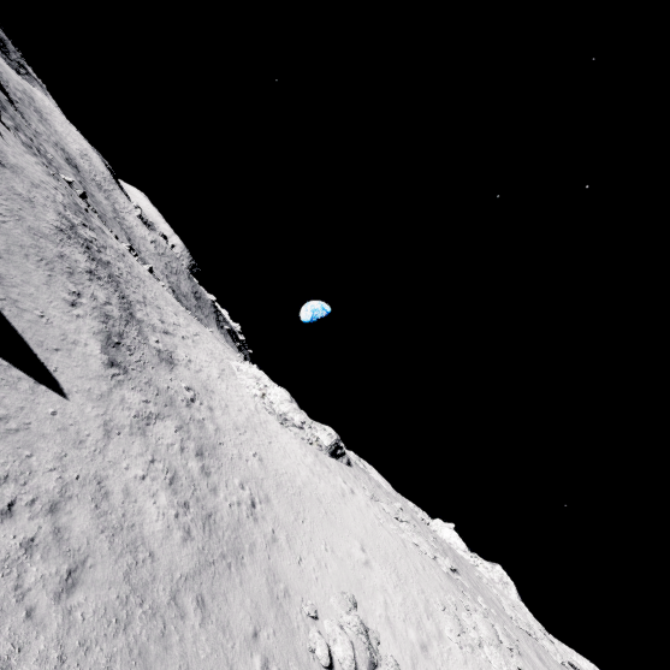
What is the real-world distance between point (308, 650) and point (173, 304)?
4057cm

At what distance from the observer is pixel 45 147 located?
71089mm

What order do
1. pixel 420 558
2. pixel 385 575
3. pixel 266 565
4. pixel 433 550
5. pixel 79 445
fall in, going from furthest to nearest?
pixel 433 550 → pixel 420 558 → pixel 385 575 → pixel 266 565 → pixel 79 445

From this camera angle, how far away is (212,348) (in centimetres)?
4184

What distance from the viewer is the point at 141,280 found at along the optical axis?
3963 centimetres

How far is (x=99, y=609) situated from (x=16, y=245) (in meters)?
16.3

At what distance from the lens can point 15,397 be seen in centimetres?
1094

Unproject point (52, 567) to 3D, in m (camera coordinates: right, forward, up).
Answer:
(-6.07, 8.10, -4.99)

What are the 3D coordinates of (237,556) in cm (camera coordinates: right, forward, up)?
(-372, 1440, -844)

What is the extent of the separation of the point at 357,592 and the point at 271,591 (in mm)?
6669

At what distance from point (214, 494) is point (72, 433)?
6.69 m

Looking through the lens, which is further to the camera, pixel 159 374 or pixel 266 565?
pixel 159 374

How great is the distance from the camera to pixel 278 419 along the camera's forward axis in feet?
113

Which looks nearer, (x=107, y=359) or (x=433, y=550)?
(x=107, y=359)

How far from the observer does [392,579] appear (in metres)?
22.4

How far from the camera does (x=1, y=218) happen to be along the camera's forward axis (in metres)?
17.9

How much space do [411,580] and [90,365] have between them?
72.8 ft

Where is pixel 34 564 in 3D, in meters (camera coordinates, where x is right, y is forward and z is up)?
(-6.22, 7.80, -4.76)

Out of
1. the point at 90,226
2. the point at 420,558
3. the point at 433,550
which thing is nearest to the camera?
the point at 420,558

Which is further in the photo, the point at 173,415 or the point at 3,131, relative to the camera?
the point at 3,131

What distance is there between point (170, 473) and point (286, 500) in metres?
8.64

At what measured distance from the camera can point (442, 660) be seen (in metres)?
18.8

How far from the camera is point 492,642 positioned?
22794 mm
